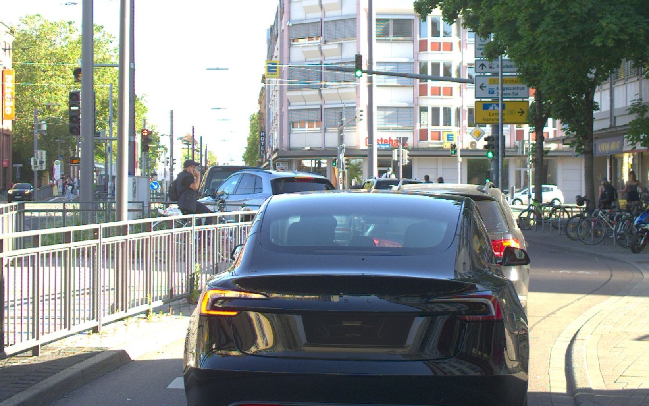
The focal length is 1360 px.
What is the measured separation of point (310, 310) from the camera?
6603 mm

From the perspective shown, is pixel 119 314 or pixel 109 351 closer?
pixel 109 351

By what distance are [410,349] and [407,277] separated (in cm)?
43

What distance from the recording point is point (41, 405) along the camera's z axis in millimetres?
8621

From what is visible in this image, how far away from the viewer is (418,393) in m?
6.56

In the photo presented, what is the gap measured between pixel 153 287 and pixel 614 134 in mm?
35035

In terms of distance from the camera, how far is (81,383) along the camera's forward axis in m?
9.51

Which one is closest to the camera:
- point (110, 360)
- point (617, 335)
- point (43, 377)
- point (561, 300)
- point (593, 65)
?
point (43, 377)

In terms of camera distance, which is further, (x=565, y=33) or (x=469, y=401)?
(x=565, y=33)

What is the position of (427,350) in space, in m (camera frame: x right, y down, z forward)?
(0.50, 0.71, 6.62)

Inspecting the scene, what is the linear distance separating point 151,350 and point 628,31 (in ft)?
59.7

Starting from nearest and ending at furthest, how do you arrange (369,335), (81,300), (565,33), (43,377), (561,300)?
1. (369,335)
2. (43,377)
3. (81,300)
4. (561,300)
5. (565,33)

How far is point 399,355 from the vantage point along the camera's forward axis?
21.2ft

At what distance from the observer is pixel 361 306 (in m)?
6.59

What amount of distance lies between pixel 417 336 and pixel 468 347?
287 millimetres

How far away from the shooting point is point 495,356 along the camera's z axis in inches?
263

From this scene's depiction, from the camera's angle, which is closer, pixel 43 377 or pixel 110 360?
pixel 43 377

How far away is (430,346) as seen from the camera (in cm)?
661

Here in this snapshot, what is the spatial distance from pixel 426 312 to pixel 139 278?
6.30 metres

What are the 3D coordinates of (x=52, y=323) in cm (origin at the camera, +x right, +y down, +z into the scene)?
(-209, 92, 1045)

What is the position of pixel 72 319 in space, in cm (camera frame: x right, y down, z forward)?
(-203, 93, 1088)

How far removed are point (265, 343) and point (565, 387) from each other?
4.04 metres

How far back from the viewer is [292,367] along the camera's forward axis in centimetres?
674
